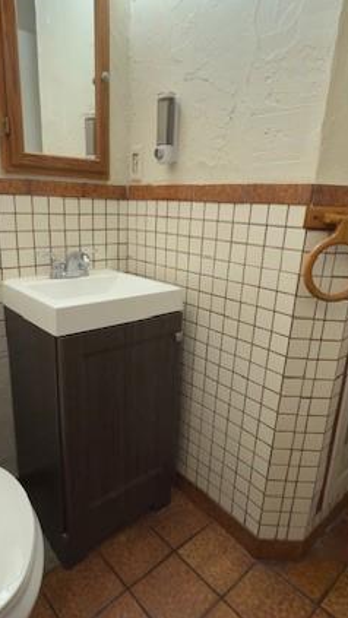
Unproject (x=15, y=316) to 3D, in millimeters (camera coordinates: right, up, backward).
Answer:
(-506, -24, -1150)

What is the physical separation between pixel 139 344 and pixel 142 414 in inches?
9.9

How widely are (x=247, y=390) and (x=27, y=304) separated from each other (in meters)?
0.72

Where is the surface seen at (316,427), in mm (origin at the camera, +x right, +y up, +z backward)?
(422, -354, -1126)

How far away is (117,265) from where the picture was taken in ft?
5.09

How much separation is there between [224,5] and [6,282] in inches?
40.5

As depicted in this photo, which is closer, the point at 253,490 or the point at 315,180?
the point at 315,180

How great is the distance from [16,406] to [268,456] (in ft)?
2.84

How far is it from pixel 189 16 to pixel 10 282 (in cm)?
99

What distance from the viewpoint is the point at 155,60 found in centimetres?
129

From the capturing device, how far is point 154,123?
135 centimetres

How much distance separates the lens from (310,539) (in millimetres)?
1295

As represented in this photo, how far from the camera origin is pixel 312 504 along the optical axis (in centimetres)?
122

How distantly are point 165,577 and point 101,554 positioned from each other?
0.75 ft

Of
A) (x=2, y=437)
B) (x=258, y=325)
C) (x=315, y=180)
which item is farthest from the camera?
(x=2, y=437)

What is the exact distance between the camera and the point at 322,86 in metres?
0.88

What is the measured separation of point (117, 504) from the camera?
122 centimetres

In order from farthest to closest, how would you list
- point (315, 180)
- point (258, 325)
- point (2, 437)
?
point (2, 437) > point (258, 325) > point (315, 180)

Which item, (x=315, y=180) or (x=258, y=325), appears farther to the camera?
(x=258, y=325)

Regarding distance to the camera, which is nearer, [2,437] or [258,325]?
[258,325]

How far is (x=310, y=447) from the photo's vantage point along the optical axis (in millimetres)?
1146

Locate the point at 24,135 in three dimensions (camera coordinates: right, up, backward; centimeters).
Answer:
(-48, 56, -118)

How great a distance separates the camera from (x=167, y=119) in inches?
47.9
